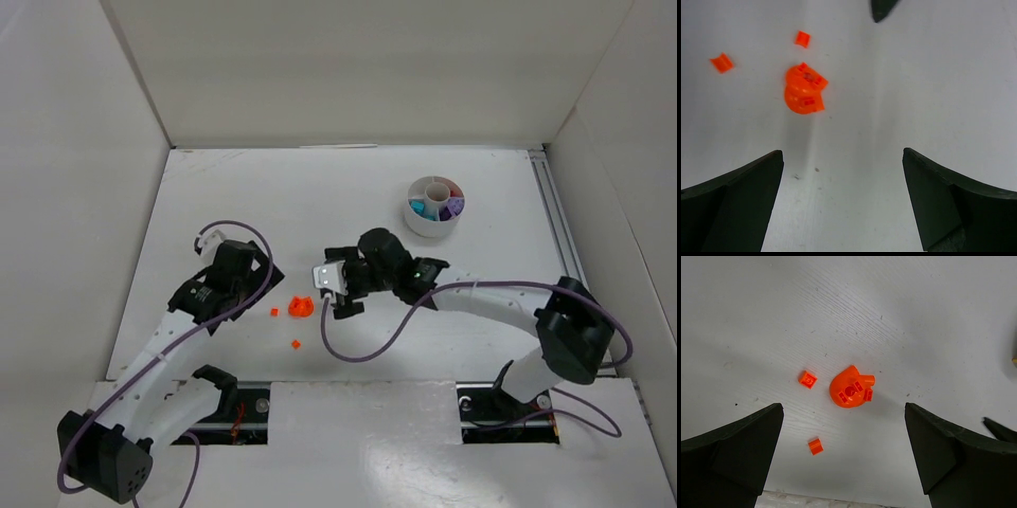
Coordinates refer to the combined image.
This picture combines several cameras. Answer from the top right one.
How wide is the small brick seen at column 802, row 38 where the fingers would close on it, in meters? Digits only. 0.017
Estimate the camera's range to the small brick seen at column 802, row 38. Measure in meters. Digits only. 0.260
